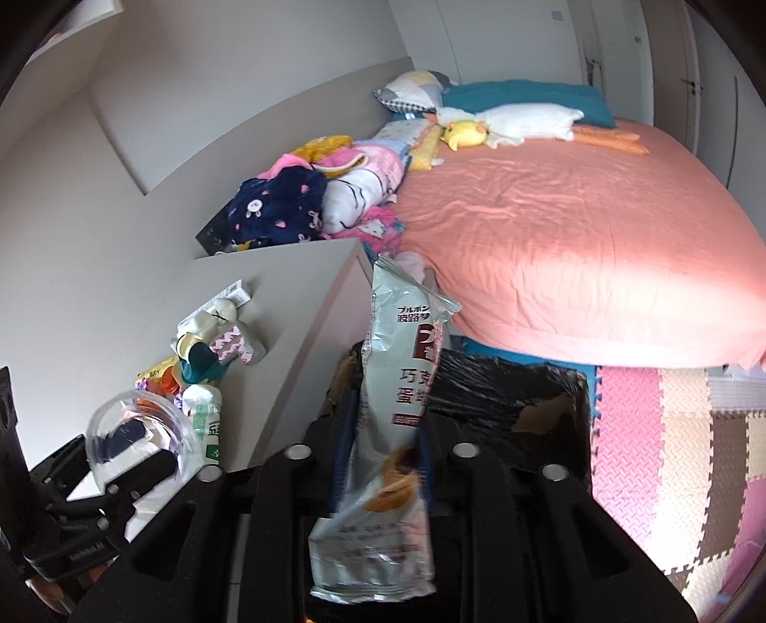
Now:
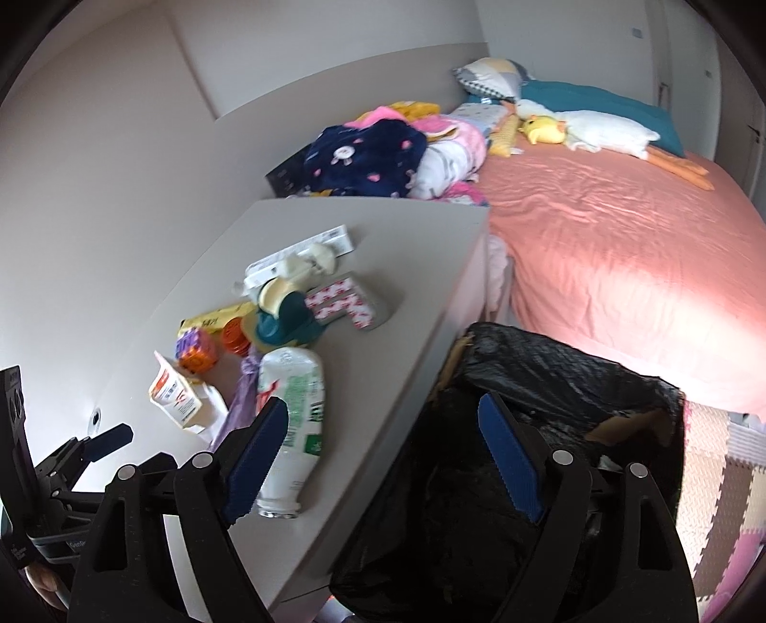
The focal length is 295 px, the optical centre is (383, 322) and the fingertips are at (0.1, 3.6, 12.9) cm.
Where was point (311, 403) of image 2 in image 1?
[209, 422]
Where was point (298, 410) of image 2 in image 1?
[201, 428]
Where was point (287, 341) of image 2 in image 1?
[201, 380]
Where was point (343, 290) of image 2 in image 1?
[236, 335]
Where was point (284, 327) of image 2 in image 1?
[197, 370]
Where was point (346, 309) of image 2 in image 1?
[237, 350]
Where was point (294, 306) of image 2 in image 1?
[203, 353]
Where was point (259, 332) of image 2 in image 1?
[183, 376]
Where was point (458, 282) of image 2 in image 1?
[326, 313]
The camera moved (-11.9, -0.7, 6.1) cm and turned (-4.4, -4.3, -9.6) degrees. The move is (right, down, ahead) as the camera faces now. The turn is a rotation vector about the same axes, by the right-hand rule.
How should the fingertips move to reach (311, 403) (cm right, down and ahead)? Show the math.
Match in image 1: (209, 422)
Lens distortion: too large to triangulate
Depth by eye ≈ 21.4 cm
Right of the camera ≈ -5.5 cm
Down from the camera ≈ 6.2 cm
Offset = (right, down, depth) - fingertips = (-5.5, 6.2, 21.4) - (0.1, 3.6, 12.9) = (-5.6, 2.6, 8.5) cm
Between the fingers? no
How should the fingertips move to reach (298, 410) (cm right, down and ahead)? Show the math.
Match in image 1: (201, 428)
Lens distortion: too large to triangulate
Depth by eye ≈ 20.9 cm
Right of the camera ≈ -6.5 cm
Down from the camera ≈ 6.7 cm
Offset = (right, down, depth) - fingertips = (-6.5, 6.7, 20.9) - (0.1, 3.6, 12.9) = (-6.6, 3.1, 8.0) cm
Between the fingers? no
